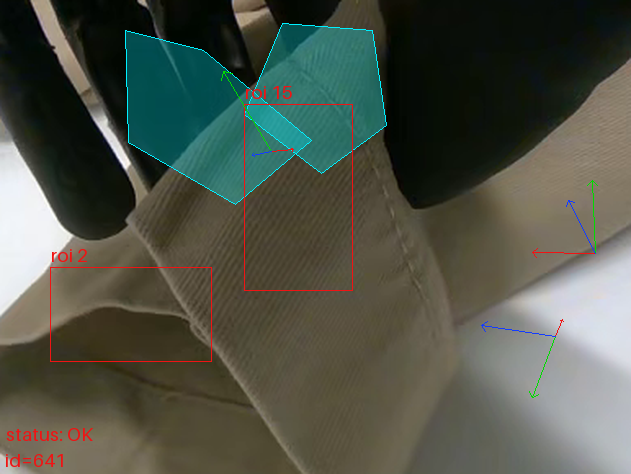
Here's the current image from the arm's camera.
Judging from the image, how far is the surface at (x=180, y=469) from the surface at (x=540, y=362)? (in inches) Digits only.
3.3
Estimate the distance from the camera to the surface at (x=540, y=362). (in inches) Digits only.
5.4
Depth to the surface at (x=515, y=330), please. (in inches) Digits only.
5.7
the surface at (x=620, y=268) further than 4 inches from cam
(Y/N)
Y
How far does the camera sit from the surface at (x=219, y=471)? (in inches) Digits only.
5.7
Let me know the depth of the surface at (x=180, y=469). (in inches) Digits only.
5.8
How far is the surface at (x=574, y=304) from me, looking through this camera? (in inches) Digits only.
5.7
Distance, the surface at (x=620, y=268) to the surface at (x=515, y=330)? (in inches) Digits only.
1.1
